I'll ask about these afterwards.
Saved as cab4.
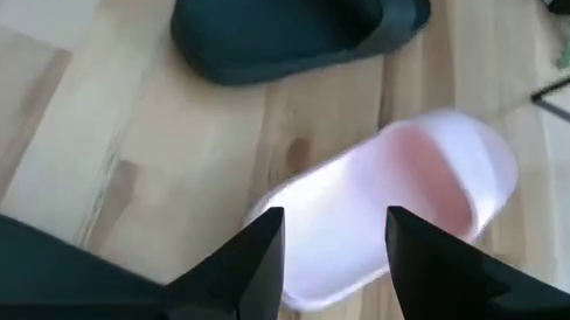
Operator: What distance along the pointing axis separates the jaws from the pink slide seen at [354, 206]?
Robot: 0.13 meters
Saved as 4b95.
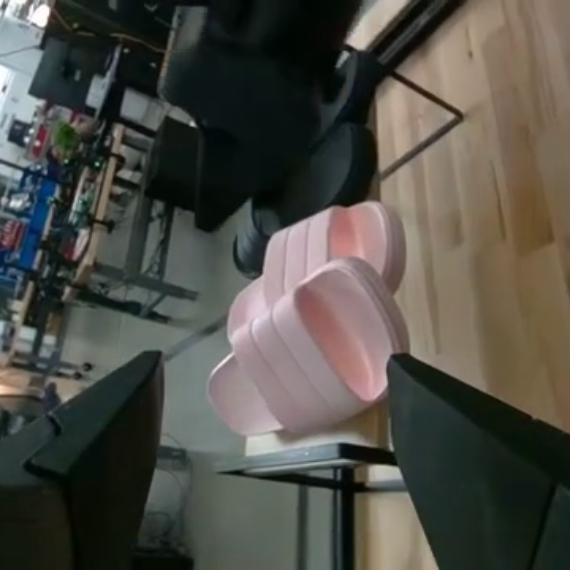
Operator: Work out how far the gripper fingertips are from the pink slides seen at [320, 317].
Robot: 0.27 meters
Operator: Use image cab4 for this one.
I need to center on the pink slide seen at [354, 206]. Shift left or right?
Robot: right
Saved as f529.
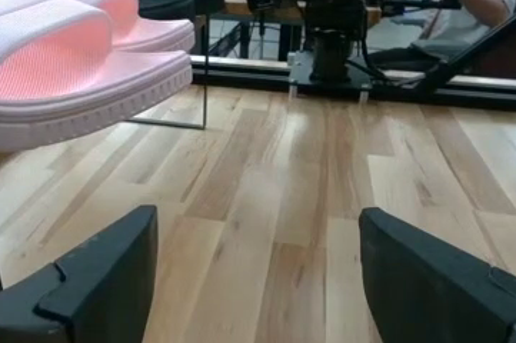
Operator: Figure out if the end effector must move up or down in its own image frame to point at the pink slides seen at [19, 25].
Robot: up
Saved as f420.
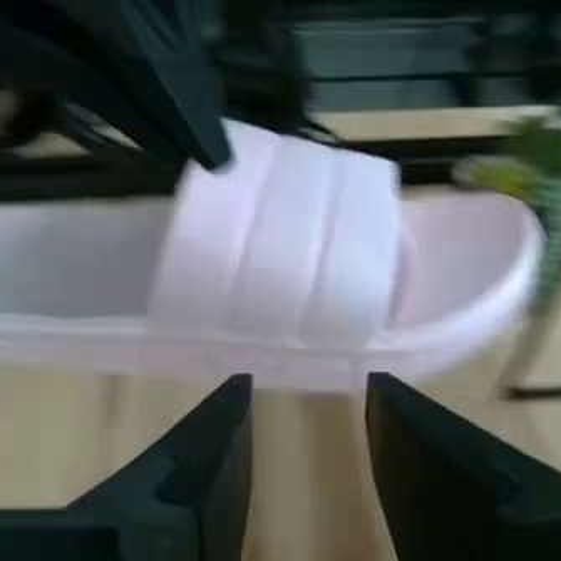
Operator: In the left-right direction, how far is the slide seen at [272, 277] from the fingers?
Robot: left: 0.01 meters
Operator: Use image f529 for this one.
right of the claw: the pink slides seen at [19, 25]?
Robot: no
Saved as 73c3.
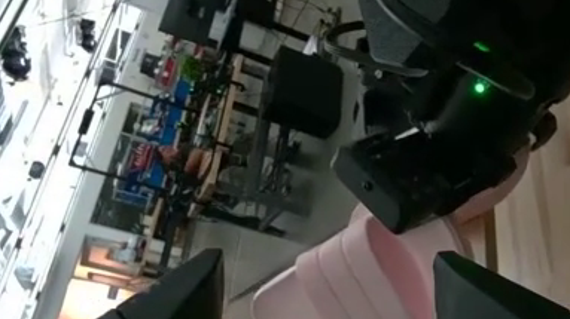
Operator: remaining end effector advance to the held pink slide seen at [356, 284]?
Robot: 0.20 meters
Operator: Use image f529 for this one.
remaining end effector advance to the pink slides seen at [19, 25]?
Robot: 0.11 meters
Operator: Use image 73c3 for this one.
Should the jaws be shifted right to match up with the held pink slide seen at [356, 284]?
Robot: yes
